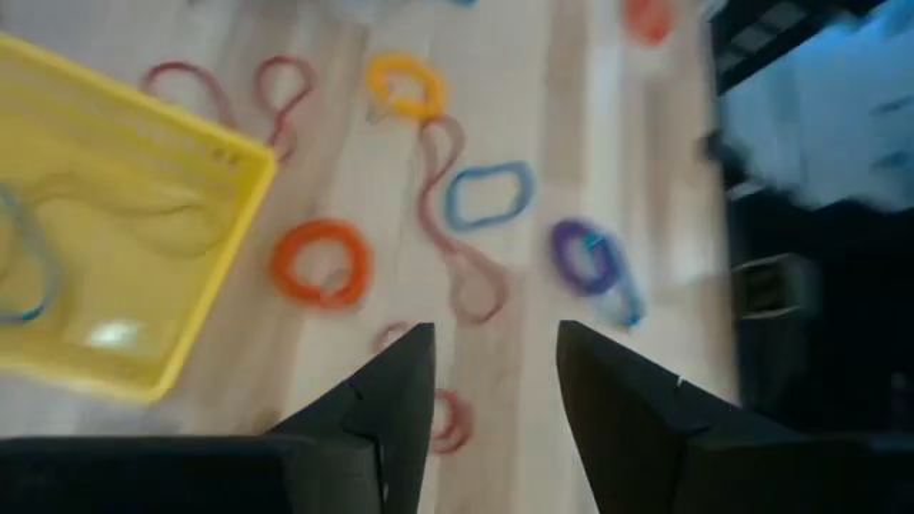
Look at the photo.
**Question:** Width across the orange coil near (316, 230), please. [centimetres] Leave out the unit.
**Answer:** 5

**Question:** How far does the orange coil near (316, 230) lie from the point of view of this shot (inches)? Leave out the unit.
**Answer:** 10

